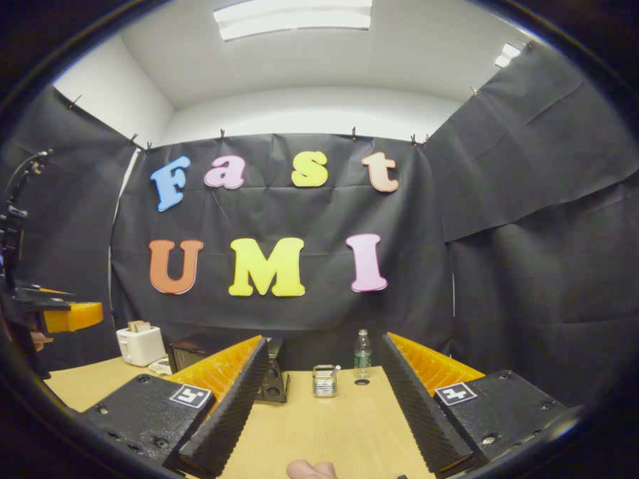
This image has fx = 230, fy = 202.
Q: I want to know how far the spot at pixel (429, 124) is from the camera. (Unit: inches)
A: Around 66.1 inches
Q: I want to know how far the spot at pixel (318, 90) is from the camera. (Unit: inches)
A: Around 71.0 inches
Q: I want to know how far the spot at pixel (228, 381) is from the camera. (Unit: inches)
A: Around 3.4 inches
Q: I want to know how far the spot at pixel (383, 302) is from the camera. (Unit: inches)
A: Around 39.7 inches
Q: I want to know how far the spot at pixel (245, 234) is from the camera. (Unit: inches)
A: Around 42.9 inches
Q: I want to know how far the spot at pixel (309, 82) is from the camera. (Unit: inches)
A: Around 71.2 inches
